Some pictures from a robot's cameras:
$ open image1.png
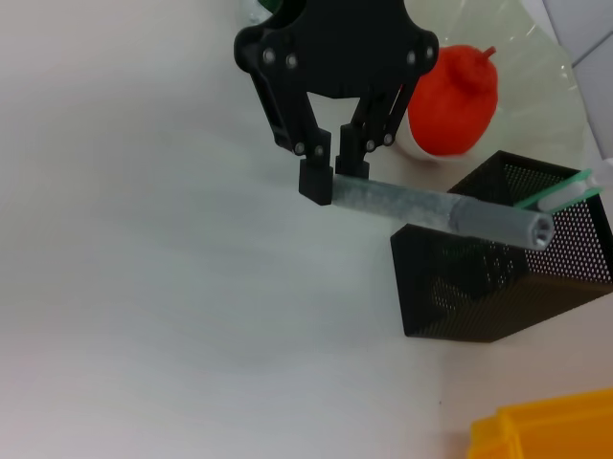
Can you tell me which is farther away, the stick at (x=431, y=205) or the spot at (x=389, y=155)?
the spot at (x=389, y=155)
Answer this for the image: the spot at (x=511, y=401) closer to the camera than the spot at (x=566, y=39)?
yes
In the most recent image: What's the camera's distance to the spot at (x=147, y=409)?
28.5 cm
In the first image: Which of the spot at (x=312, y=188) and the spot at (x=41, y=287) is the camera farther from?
the spot at (x=41, y=287)
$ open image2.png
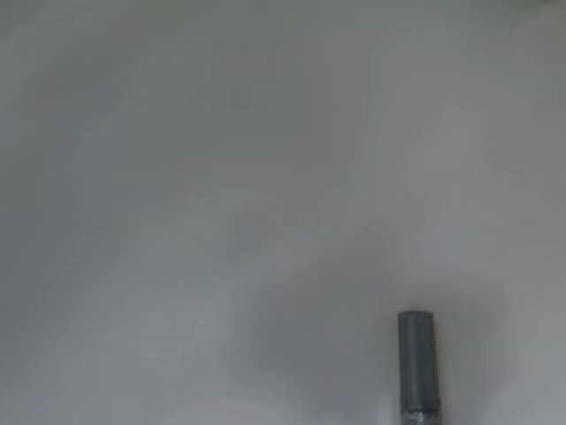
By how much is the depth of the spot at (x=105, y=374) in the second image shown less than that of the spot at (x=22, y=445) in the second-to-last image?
5.1 cm
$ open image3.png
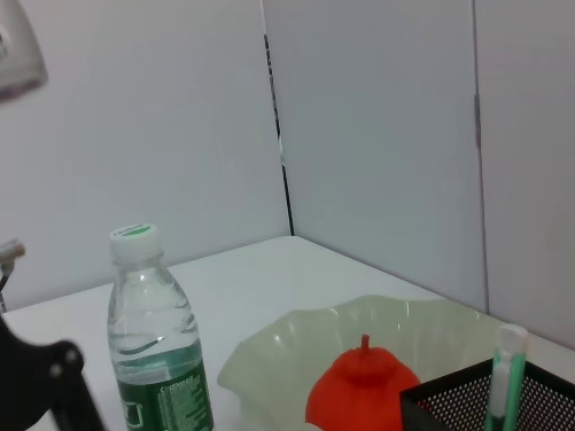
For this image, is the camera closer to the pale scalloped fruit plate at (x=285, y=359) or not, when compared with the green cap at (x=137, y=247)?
no
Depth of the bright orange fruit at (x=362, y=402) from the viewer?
44.8 cm
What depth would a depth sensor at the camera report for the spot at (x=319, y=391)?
46.9 cm
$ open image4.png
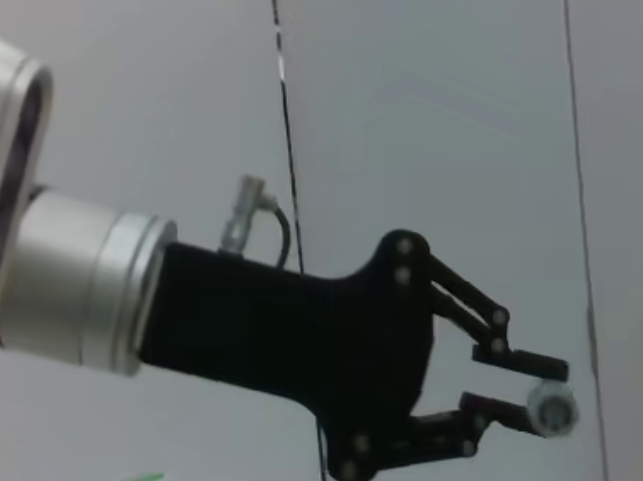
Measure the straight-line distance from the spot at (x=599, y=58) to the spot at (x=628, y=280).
14.4 cm
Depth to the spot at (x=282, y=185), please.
101.1 cm
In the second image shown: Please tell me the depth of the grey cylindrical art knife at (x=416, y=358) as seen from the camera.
19.3 cm
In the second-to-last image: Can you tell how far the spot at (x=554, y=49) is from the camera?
53.0 cm
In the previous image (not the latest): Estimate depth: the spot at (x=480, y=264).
66.0 cm
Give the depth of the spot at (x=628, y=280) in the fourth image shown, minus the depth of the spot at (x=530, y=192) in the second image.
44.7 cm
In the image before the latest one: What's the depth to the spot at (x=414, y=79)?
68.2 cm
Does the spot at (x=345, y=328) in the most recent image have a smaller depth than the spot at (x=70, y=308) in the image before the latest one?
yes
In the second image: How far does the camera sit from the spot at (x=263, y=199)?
20.8 cm
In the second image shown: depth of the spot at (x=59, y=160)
21.7 cm
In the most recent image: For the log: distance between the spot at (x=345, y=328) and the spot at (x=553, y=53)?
40.6 cm
